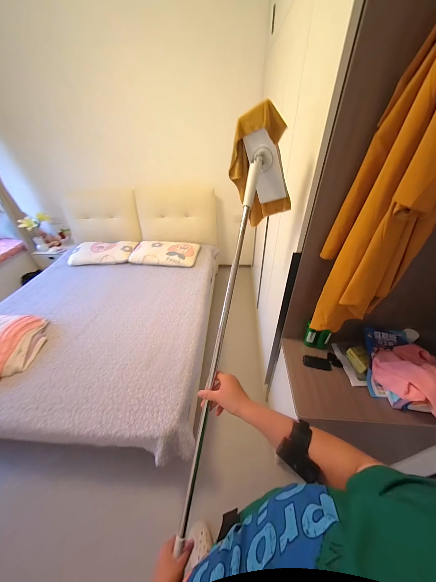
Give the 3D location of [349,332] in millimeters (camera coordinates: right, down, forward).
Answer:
(606, 191, 927)

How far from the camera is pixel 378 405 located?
0.77 metres

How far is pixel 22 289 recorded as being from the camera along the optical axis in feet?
5.95

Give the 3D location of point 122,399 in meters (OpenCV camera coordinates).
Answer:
(-0.515, 0.584, 1.086)

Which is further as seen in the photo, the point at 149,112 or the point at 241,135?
the point at 149,112

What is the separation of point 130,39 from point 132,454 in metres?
3.22

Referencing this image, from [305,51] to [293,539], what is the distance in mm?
1198

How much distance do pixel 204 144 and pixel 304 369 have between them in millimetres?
2251

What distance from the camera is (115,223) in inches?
91.07

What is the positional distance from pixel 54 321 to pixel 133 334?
624mm

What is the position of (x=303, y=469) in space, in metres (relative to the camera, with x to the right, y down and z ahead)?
(0.148, 0.309, 0.348)

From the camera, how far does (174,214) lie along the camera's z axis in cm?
231.8

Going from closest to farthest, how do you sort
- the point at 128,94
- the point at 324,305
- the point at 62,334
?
the point at 324,305
the point at 62,334
the point at 128,94

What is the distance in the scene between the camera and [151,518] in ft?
3.91

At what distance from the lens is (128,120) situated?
1972mm

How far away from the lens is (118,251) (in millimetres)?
2146

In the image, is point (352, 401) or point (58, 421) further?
point (58, 421)

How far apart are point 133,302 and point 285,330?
124.8 centimetres

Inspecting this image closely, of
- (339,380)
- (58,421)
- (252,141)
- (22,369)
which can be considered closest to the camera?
(252,141)

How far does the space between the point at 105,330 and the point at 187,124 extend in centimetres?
213.1

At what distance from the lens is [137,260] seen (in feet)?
6.88

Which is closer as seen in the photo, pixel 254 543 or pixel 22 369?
pixel 254 543

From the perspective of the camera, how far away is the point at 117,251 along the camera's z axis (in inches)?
84.43
